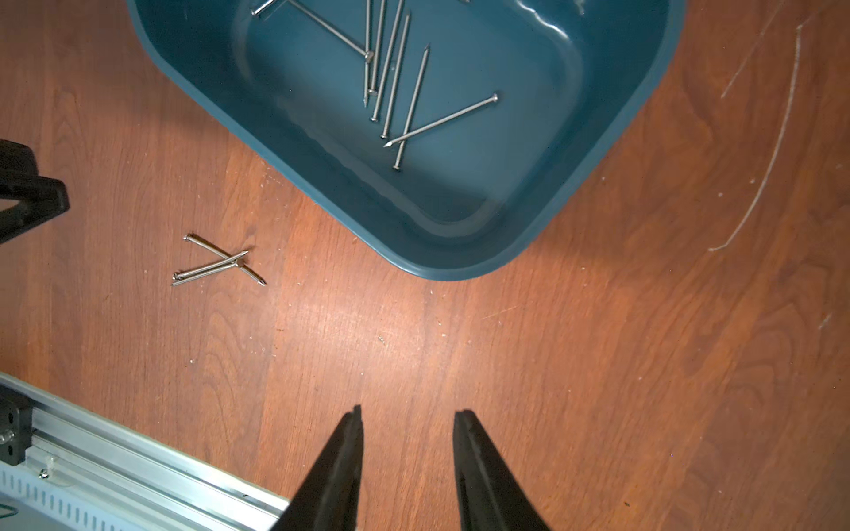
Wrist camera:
The approach depth from the fingertips to the loose nails at pixel x=217, y=266 is about 15.6 cm.
The approach depth from the fingertips to the stored nails at pixel x=395, y=83 is about 19.2 cm.
The approach depth from the fingertips to the storage box at pixel x=505, y=183 is about 16.4 cm.
The approach depth from the fingertips to the aluminium rail at pixel x=114, y=459 is about 10.3 cm.
Relative to where the gripper currently aims, the stored nails at pixel x=395, y=83 lies 1.7 cm left and 10.1 cm up.
The lateral and vertical move bringing the gripper in line with the storage box at pixel x=505, y=183 is 6.6 cm right and 3.7 cm up.
I need to move sideways to line up with the loose nails at pixel x=217, y=266, and the move is 16.6 cm left.
